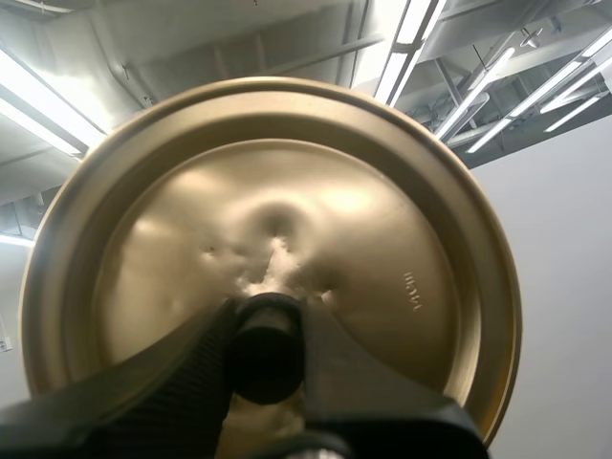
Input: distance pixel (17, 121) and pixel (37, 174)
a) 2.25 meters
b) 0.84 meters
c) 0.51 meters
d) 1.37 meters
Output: b)
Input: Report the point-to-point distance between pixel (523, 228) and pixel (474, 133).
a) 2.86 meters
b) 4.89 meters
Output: b)
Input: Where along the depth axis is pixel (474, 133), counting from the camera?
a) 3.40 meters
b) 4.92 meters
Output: b)
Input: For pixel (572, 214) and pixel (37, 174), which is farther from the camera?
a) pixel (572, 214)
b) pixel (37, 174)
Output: b)
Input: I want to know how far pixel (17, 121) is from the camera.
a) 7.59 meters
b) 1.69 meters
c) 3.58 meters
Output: b)
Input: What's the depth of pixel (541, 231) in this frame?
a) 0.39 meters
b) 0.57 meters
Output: b)
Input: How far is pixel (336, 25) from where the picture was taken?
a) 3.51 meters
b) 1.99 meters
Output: b)
